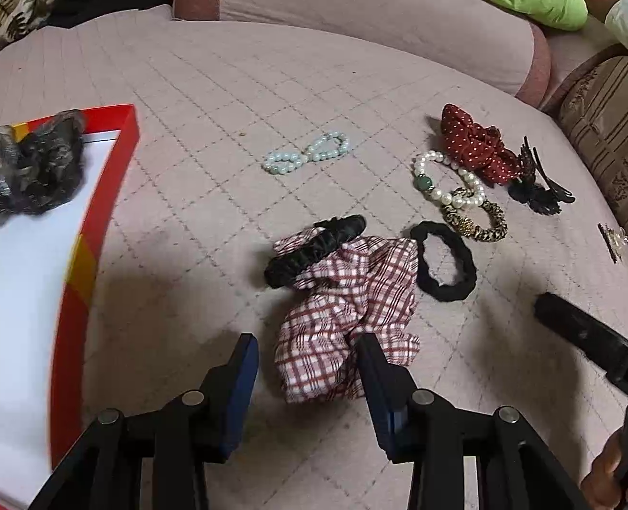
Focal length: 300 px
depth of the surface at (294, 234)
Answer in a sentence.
I'd say 17.0 centimetres.
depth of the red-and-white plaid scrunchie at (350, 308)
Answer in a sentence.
I'd say 12.5 centimetres.
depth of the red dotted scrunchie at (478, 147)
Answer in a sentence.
I'd say 22.6 centimetres.
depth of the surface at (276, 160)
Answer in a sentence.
I'd say 19.5 centimetres.
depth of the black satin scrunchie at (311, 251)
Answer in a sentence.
I'd say 13.4 centimetres.
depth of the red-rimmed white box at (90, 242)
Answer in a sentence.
I'd say 11.8 centimetres.
